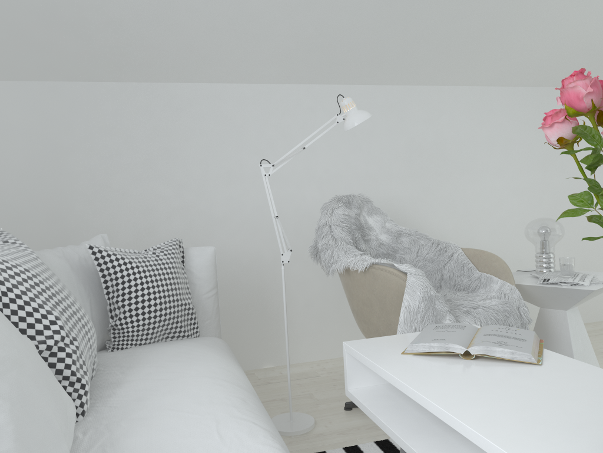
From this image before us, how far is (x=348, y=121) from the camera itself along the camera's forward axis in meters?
2.21

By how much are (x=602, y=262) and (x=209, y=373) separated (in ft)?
10.5

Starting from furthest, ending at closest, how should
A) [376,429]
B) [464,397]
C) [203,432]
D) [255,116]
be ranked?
1. [255,116]
2. [376,429]
3. [203,432]
4. [464,397]

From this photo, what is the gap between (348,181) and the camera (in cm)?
312

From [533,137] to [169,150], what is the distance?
236cm

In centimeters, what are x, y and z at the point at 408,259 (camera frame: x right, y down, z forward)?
(52, 16, 254)

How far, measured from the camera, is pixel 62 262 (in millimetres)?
1808

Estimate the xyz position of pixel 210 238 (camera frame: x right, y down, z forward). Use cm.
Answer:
(-51, 6, 291)

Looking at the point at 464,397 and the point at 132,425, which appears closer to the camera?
the point at 464,397

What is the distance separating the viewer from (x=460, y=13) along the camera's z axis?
2795 mm

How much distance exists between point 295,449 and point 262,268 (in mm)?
1191

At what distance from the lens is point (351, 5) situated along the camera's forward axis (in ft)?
8.57

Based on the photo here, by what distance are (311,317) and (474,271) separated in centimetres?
107

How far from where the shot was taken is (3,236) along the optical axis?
5.09 ft

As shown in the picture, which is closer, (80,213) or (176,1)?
(176,1)

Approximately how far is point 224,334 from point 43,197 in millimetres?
1196

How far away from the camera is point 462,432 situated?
95cm

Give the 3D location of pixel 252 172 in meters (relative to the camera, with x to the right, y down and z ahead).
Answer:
(-0.28, -0.31, 2.97)

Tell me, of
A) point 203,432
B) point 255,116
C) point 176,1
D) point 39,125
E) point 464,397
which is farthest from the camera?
point 255,116

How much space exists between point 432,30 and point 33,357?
2.59m

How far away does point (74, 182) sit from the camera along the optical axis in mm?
2711

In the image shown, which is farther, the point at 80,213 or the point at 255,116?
the point at 255,116

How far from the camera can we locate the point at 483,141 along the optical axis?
337 cm
